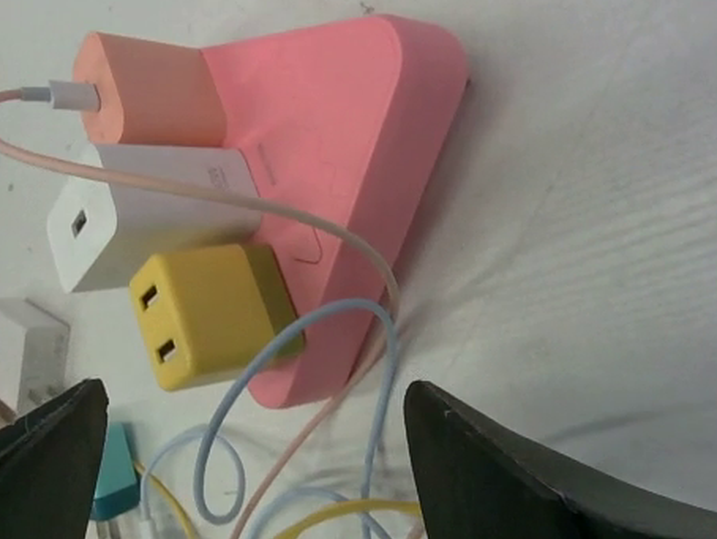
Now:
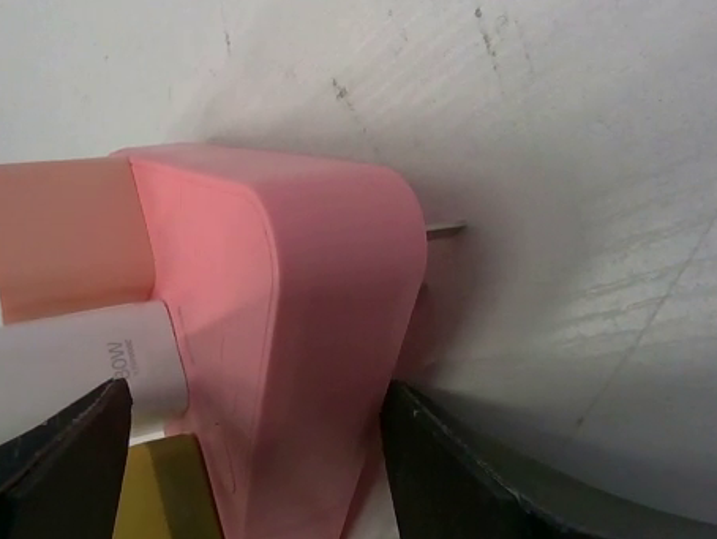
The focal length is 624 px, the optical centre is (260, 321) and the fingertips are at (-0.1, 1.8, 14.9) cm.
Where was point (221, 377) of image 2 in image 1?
[315, 174]
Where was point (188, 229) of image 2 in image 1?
[285, 78]
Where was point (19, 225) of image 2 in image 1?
[134, 77]
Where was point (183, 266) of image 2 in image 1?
[273, 106]
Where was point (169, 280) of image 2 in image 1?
[249, 126]
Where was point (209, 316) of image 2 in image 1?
[305, 132]
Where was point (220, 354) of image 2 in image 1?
[315, 157]
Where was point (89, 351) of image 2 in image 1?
[196, 171]
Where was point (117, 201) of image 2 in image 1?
[197, 77]
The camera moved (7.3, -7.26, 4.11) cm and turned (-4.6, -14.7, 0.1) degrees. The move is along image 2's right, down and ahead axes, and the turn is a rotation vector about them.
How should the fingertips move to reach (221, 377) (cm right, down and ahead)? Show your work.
Same point in image 1: (315, 174)
Lens distortion: small
Without the rotation = (315, 174) rotated by (4.6, 14.7, -0.1) degrees = (487, 109)
Shift in y = 109 - 377 = -268 px
Pixels from centre = 109 - 321 = -212 px
Depth = (focal length * move down - pixels from centre * move ahead) / shift = (624 * (-7.26) - (-212) * 4.11) / (-268) = (-4530.24 - (-871.32)) / (-268) = -3658.92 / (-268) = 13.7 cm
Right of the camera = (x - centre x) * depth / focal length = (221 - 260) * 13.7 / 624 = -0.9 cm
Down from the camera = (y - centre y) * depth / focal length = (377 - 321) * 13.7 / 624 = 1.2 cm
Offset = (right, down, depth) - fingertips = (-0.9, 1.2, 13.7) - (-0.1, 1.8, 14.9) = (-0.8, -0.6, -1.2) cm
Would the fingertips close on that exact spot? maybe
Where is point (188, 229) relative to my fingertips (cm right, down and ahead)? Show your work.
Same point in image 1: (285, 78)
Lens distortion: small
Without the rotation = (285, 78) rotated by (4.6, 14.7, -0.1) degrees = (454, 5)
Shift in x = 454 - 188 = 266 px
Pixels from centre = 454 - 260 = 194 px
Depth = (focal length * move right - pixels from centre * move ahead) / shift = (624 * 7.3 - 194 * 4.11) / 266 = (4555.2 - 797.34) / 266 = 3757.86 / 266 = 14.1 cm
Right of the camera = (x - centre x) * depth / focal length = (188 - 260) * 14.1 / 624 = -1.6 cm
Down from the camera = (y - centre y) * depth / focal length = (229 - 321) * 14.1 / 624 = -2.1 cm
Offset = (right, down, depth) - fingertips = (-1.6, -2.1, 14.1) - (-0.1, 1.8, 14.9) = (-1.5, -3.9, -0.8) cm
Would the fingertips close on that exact spot? no
